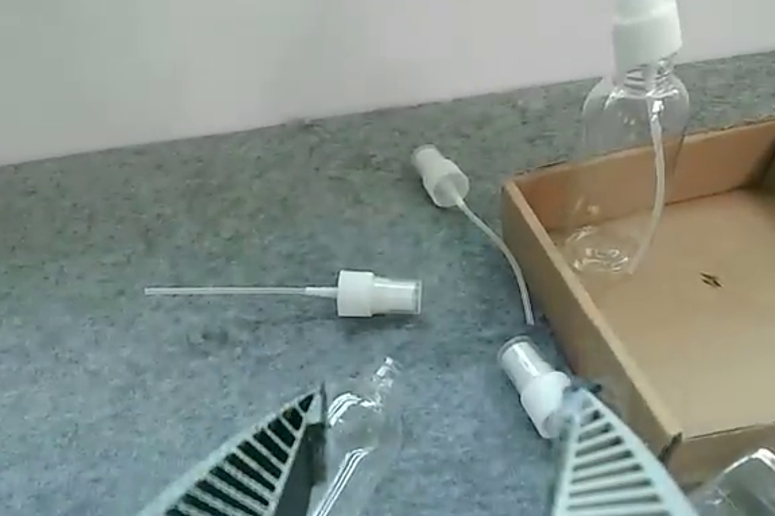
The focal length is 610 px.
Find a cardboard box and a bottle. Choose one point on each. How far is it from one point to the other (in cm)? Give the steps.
Cardboard box: at (674, 337), depth ~ 27.3 cm
Bottle: at (638, 108), depth ~ 24.7 cm
Offset in the image plane ~ 9.8 cm
Depth offset = 27.3 - 24.7 = 2.6 cm
Distance = sqrt(offset in the image plane**2 + depth offset**2) = sqrt(9.8**2 + 2.6**2) = 10.1 cm
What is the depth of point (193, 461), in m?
0.265
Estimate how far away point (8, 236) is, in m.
0.405
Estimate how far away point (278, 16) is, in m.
0.399
